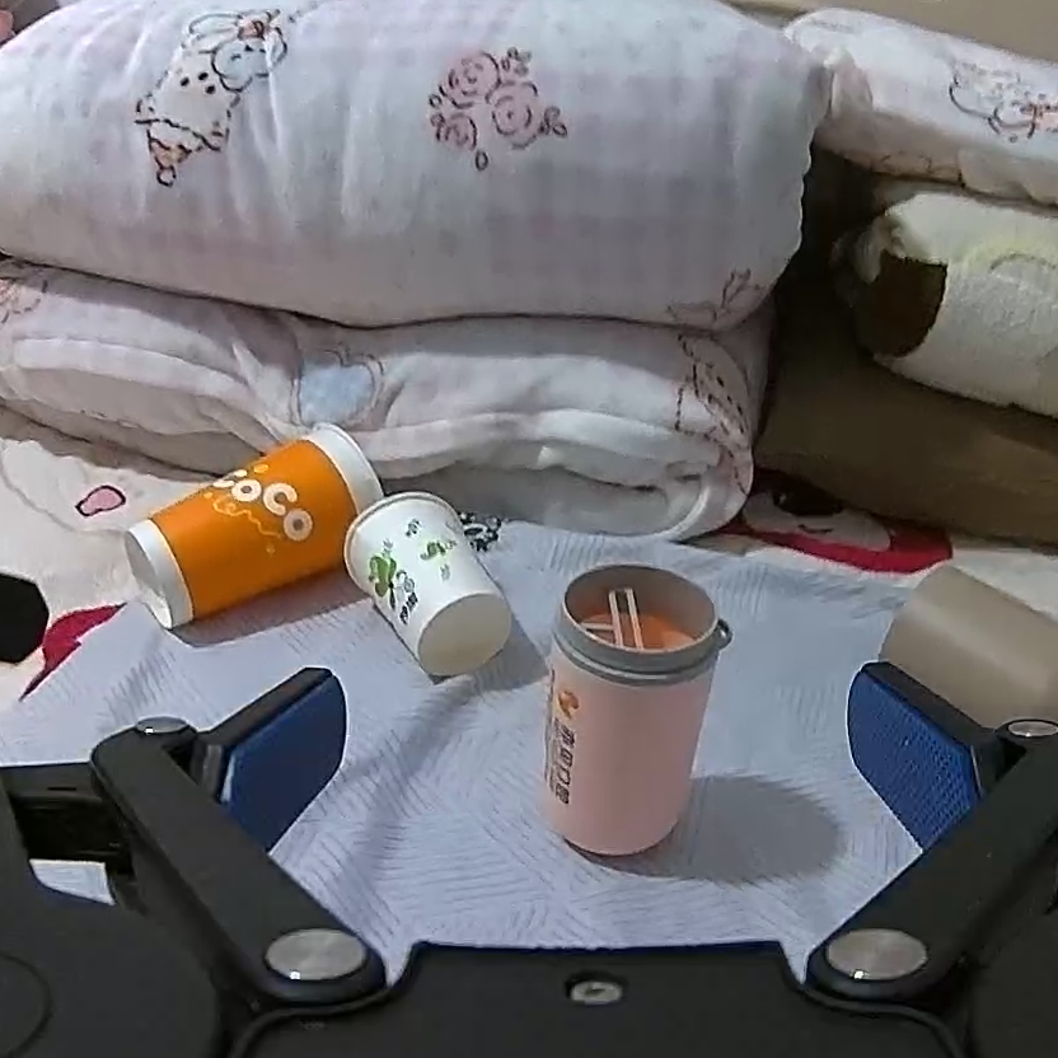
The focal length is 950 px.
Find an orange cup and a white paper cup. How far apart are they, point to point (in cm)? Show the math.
Orange cup: at (262, 529), depth ~ 47.9 cm
White paper cup: at (411, 558), depth ~ 46.0 cm
Gap in the image plane ~ 8.6 cm
Depth gap = 47.9 - 46.0 = 1.9 cm
Straight-line distance = sqrt(gap in the image plane**2 + depth gap**2) = sqrt(8.6**2 + 1.9**2) = 8.8 cm
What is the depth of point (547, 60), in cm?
52.2
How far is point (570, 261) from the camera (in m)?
0.56
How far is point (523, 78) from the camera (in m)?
0.52
